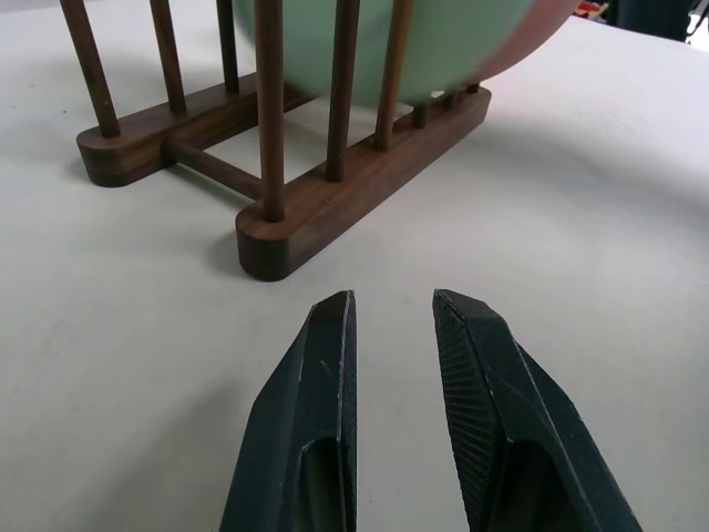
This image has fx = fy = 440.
**Measure the straight-line distance from the rack located at <345, 205> to pixel <449, 202>. If it isn't there, say skip.**
roughly 6.2 cm

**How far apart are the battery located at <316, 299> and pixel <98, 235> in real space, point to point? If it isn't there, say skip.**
skip

**i need the depth for pixel <603, 239>**
roughly 20.5 cm

